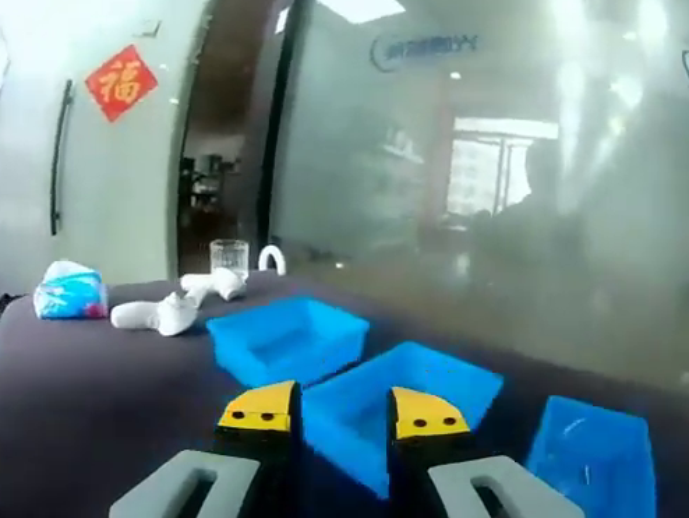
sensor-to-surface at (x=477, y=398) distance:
236mm
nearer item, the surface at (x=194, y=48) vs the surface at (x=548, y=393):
the surface at (x=548, y=393)
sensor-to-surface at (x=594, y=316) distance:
329mm
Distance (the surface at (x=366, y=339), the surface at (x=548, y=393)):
276mm
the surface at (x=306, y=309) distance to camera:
414mm
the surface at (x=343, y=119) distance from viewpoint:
600mm
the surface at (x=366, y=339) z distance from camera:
427mm
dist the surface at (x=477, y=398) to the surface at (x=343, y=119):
584mm
